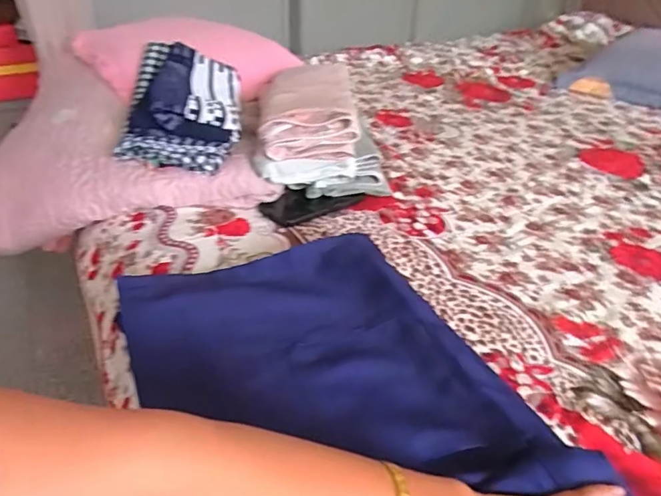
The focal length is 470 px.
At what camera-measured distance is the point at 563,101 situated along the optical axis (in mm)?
1181

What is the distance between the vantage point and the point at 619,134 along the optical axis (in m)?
1.001

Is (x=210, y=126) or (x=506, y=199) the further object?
(x=506, y=199)

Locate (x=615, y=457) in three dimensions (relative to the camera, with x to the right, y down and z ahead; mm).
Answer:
(245, 180, 406)

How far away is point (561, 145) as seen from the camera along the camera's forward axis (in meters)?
0.952

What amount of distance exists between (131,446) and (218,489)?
0.048m

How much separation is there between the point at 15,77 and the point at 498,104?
122.6cm

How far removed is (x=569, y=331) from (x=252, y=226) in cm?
41.6

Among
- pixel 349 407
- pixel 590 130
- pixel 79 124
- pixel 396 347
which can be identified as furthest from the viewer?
pixel 590 130

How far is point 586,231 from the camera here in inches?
27.56

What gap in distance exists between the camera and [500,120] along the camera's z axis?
104.3 cm

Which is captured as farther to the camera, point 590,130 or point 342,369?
point 590,130

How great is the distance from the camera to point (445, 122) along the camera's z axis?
102.8cm

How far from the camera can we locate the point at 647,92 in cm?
114.7

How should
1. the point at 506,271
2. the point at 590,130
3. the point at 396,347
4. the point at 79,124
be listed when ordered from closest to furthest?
the point at 396,347 < the point at 506,271 < the point at 79,124 < the point at 590,130

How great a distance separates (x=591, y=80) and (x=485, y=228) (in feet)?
2.579

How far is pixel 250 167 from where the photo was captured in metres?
0.692

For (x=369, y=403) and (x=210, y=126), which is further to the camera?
(x=210, y=126)

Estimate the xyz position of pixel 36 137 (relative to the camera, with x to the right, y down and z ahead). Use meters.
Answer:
(-0.445, -0.167, 0.713)

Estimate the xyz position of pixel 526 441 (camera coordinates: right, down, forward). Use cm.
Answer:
(16.1, 15.9, 38.6)

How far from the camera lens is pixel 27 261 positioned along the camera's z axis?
4.896 feet

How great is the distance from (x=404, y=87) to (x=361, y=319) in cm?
85.0

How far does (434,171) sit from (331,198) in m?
0.217
